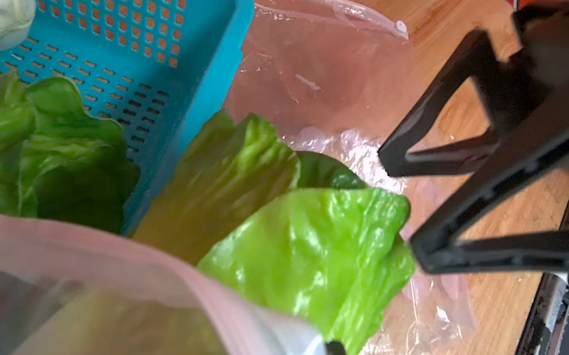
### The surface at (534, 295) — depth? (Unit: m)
Roughly 0.368 m.

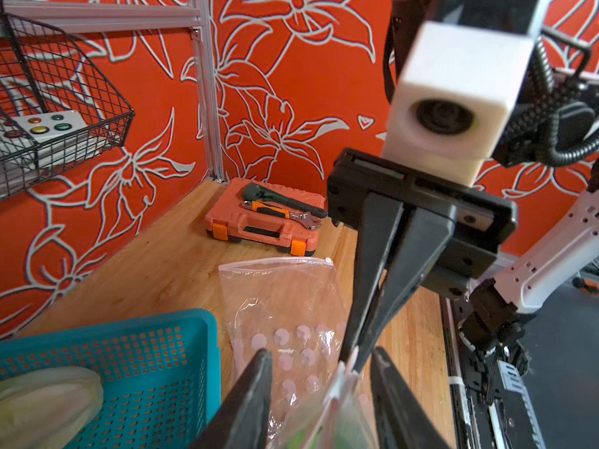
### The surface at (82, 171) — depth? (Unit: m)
Roughly 0.483 m.

